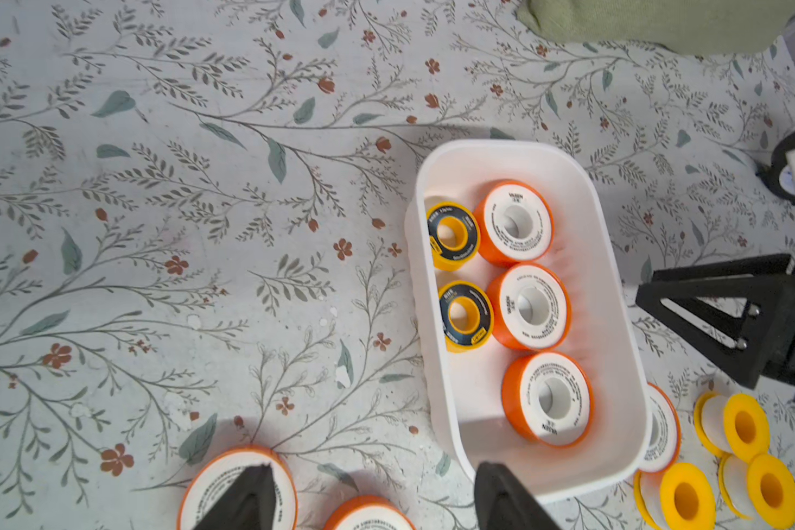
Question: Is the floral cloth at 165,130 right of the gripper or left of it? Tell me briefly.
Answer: The floral cloth lies to the gripper's left.

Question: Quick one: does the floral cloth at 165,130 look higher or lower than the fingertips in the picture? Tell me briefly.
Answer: In the picture, the floral cloth at 165,130 appears higher than the fingertips.

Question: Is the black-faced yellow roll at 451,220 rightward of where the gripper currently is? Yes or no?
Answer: Yes

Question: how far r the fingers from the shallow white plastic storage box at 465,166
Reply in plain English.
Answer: Straight-line range from the fingertips to the shallow white plastic storage box: 26.1 centimeters.

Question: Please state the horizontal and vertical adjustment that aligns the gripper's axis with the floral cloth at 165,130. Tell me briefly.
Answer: You'd move 17.4 centimeters left and 5.5 centimeters up.

